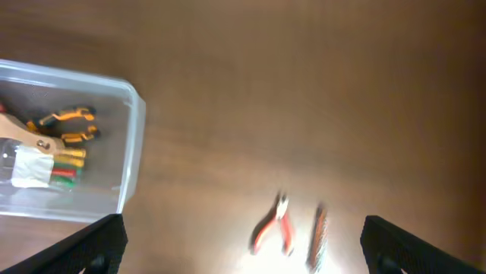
**If I put my fingers on the right side of the red pliers at (277, 215), from the camera's view, are they between the red pliers at (277, 215) and the wooden handle at (49, 144)?**
No

**Taking the wooden handle at (49, 144) as zero, is the gripper's sideways error toward the camera's right or left?**
Right

